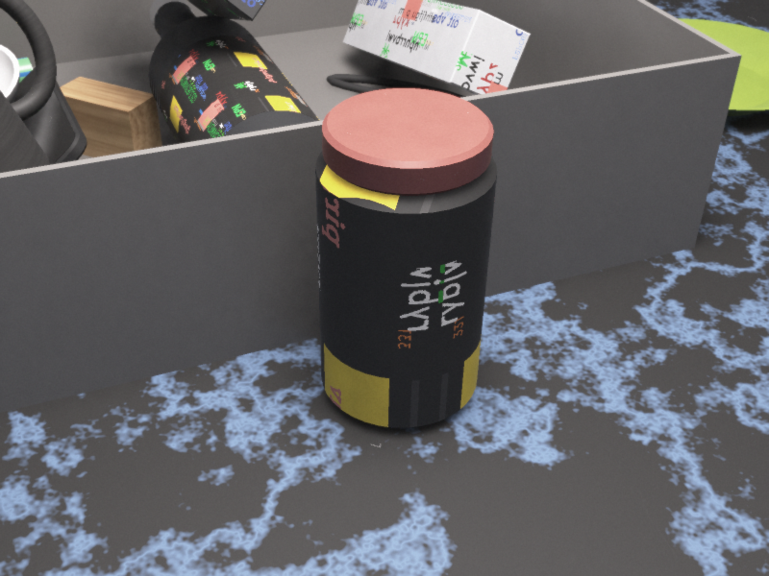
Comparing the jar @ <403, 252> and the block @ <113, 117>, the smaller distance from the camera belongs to the jar.
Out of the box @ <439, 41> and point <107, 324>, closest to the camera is point <107, 324>.
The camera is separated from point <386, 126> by 39 cm.
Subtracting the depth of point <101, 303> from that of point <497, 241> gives 7 cm.
